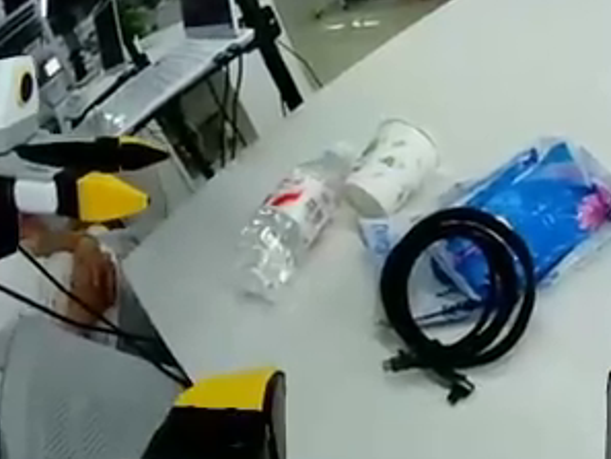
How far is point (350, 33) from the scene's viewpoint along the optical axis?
3.512 meters

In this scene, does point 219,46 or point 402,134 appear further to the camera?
point 219,46

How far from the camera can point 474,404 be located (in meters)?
0.245

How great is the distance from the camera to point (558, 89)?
0.429 m

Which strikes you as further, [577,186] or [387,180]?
[387,180]

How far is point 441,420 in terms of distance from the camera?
0.814 feet

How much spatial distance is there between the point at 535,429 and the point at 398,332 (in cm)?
11.3

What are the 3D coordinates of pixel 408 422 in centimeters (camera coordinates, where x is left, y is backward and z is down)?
(-5.9, -25.9, 12.7)

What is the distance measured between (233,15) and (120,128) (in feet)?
0.743

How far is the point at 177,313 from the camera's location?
0.452 metres

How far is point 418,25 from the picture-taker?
0.769 meters

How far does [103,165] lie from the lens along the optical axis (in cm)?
34.7

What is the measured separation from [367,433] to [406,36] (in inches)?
28.10

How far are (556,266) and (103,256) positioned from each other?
84.3 cm

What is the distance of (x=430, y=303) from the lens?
0.306m

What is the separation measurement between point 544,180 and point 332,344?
21.1 cm

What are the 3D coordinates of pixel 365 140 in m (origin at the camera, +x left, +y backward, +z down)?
(-0.072, -0.526, -0.109)

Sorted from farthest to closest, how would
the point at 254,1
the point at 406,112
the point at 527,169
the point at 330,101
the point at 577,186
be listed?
the point at 254,1 → the point at 330,101 → the point at 406,112 → the point at 527,169 → the point at 577,186

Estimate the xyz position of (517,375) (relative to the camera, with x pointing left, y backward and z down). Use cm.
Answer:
(-12.8, -24.2, 9.7)

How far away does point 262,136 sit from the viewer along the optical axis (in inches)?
26.60

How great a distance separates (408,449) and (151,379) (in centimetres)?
22.8

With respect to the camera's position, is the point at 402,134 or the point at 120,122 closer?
the point at 402,134

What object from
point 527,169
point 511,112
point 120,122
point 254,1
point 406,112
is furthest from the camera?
point 254,1
